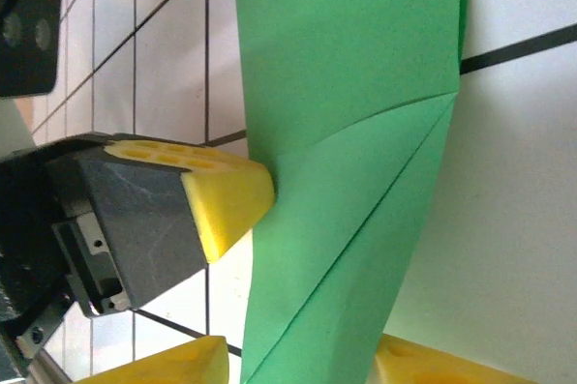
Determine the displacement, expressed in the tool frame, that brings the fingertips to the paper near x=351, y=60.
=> right: 0.021 m; up: 0.061 m; forward: 0.071 m
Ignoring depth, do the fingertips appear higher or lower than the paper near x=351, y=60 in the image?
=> lower
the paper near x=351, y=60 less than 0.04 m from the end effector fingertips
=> no
